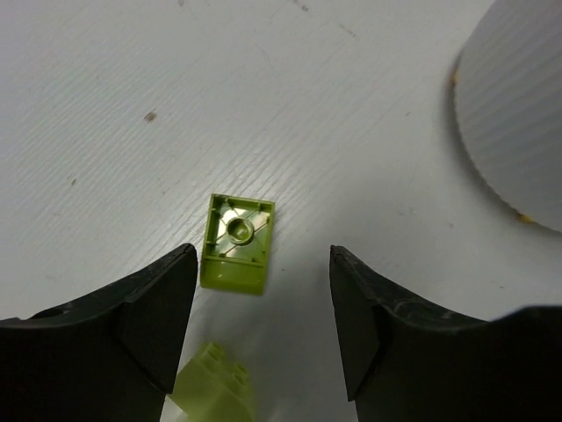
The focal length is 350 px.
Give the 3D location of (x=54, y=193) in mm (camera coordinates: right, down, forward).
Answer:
(-121, -11, 188)

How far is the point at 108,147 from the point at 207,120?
2.26 inches

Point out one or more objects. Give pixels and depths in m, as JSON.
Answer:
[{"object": "lime brick", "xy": [237, 242], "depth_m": 0.167}]

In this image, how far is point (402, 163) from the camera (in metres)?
0.20

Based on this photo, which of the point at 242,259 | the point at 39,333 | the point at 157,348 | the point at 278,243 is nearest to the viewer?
the point at 39,333

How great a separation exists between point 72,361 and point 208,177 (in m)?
0.14

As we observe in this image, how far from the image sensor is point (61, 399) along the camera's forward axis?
0.06 metres

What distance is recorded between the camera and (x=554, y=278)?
19.1 cm

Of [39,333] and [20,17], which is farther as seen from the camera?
[20,17]

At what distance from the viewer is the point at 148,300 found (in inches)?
3.66

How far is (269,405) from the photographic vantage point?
0.18 meters

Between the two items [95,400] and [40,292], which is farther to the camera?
[40,292]

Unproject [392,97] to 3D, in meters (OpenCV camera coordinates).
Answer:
(0.069, -0.069, 0.202)

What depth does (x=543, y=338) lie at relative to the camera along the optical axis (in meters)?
0.04

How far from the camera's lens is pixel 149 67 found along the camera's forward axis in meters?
0.20

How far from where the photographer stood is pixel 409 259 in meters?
0.19

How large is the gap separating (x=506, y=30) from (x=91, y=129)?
8.17 inches

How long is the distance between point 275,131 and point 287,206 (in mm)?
43
